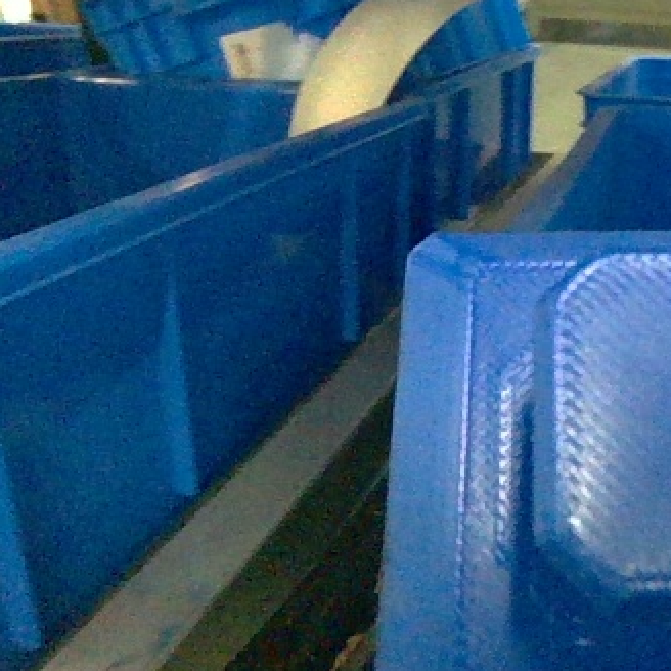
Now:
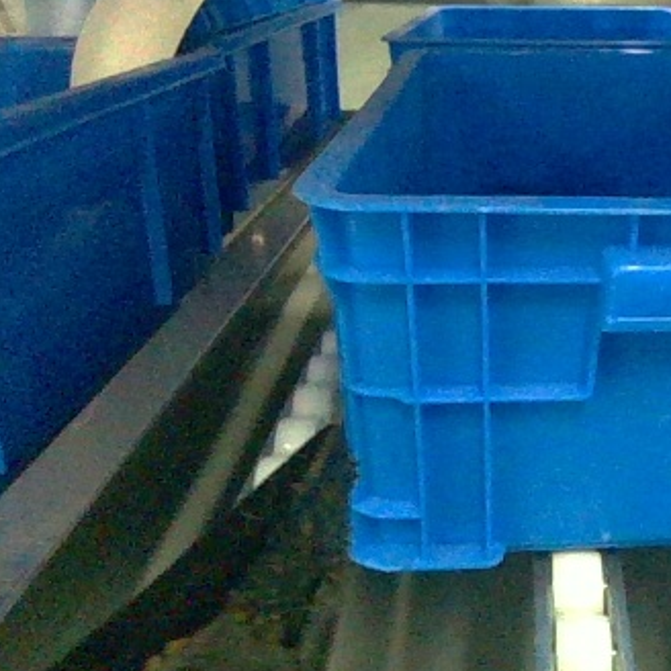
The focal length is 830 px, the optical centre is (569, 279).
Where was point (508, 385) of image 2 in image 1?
out of view
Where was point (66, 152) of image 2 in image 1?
[278, 198]
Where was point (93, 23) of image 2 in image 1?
[315, 71]
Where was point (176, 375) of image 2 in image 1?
[353, 417]
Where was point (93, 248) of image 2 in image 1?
[292, 287]
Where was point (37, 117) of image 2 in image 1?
[257, 167]
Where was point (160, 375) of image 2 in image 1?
[338, 415]
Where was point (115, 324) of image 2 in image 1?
[304, 358]
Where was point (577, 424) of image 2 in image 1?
out of view
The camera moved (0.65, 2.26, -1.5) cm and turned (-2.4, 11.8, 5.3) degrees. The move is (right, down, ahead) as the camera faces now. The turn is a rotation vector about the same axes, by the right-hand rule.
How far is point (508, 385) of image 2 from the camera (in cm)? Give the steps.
In image 1: out of view, so can't triangulate
Estimated depth: about 31.1 cm
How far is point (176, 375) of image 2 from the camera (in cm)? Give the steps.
In image 1: (353, 417)
Lens distortion: small
Without the rotation = (353, 417) rotated by (2.4, -11.8, -5.3) degrees = (173, 420)
Parallax in y = 420 - 375 = 45 px
Pixels from centre = 420 - 279 = 141 px
Depth = (focal length * move down - pixels from centre * move ahead) / parallax = (830 * 2.26 - 141 * (-1.5)) / 45 = (1875.8 - (-211.5)) / 45 = 2087.3 / 45 = 46.4 cm
